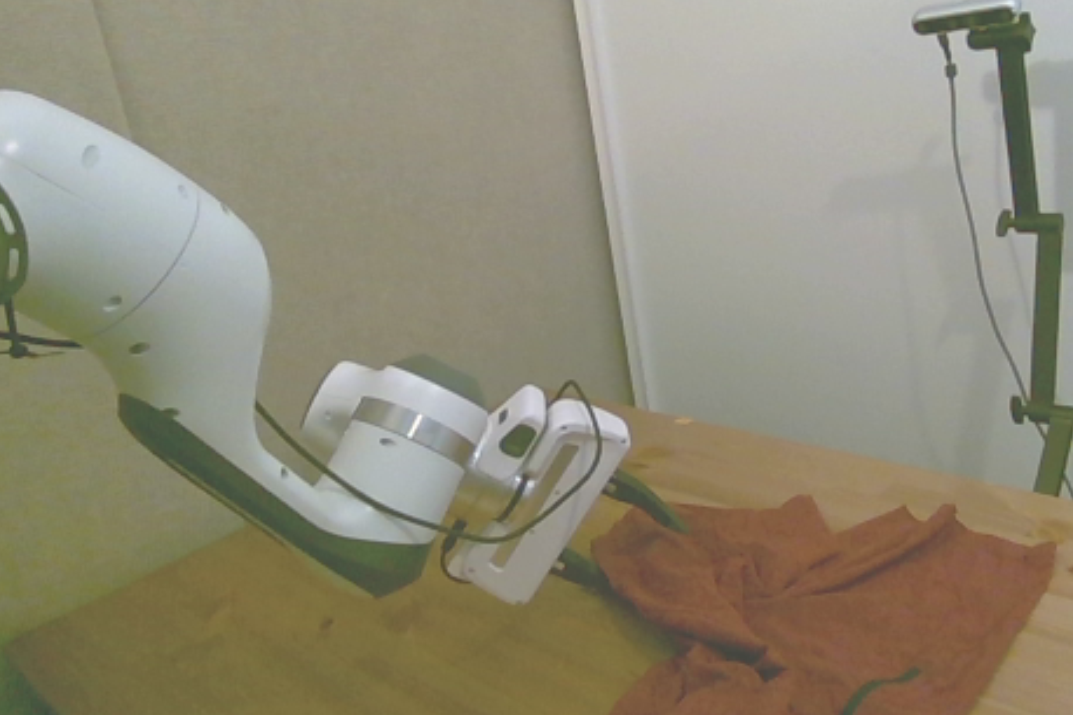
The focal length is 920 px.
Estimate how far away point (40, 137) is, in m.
0.452
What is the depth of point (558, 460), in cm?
81.1
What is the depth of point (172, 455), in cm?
54.6
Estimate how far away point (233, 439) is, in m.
0.558
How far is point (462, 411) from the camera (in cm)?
69.5
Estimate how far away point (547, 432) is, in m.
0.789
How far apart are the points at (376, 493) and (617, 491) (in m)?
0.244
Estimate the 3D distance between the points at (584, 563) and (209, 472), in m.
0.388
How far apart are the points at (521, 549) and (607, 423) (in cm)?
14.3
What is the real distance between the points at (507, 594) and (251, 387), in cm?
37.0
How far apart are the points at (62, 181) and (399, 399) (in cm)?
28.2
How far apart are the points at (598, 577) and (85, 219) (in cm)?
55.0
